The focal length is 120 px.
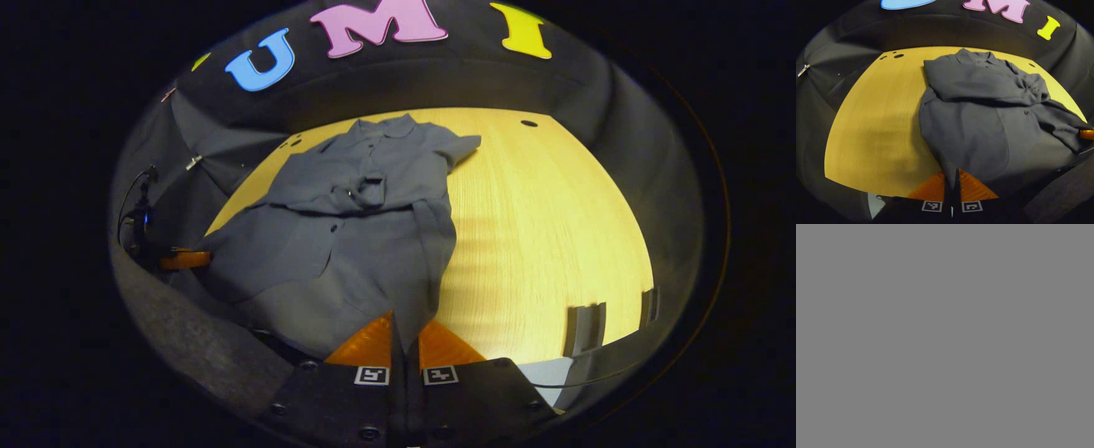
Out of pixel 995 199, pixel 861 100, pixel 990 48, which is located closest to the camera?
pixel 995 199

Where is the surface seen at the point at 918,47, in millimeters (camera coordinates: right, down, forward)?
(-166, -442, 590)

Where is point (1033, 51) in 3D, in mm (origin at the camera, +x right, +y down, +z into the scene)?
(580, -485, 507)

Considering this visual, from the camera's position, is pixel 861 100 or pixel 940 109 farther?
pixel 861 100

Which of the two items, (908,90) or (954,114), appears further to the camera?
(908,90)

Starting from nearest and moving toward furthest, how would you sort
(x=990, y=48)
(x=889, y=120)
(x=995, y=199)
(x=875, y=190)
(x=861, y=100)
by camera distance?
(x=995, y=199) → (x=875, y=190) → (x=889, y=120) → (x=861, y=100) → (x=990, y=48)

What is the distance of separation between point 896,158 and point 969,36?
715 millimetres

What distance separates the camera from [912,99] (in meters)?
0.296

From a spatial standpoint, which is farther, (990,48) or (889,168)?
(990,48)

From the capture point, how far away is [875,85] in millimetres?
343

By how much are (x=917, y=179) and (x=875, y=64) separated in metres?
0.598

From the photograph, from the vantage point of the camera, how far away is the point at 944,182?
10.3cm

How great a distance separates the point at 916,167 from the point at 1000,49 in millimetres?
837

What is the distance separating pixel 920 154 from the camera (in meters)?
0.198

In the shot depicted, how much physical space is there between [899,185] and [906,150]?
0.261ft

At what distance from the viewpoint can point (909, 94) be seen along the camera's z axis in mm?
307

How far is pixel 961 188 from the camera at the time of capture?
0.291 feet

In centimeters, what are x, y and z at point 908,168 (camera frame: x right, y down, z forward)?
(-6.7, 11.2, 17.9)

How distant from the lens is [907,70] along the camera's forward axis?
16.00 inches

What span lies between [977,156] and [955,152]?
0.039m

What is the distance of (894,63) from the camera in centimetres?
46.5

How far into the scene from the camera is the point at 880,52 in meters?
0.555

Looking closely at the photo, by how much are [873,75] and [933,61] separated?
0.871 feet
